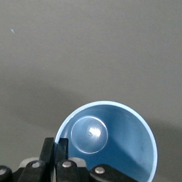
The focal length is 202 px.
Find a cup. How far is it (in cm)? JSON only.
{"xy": [110, 140], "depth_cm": 22.0}
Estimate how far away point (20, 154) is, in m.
0.40
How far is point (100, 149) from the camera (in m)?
0.23
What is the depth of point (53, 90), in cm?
35.8
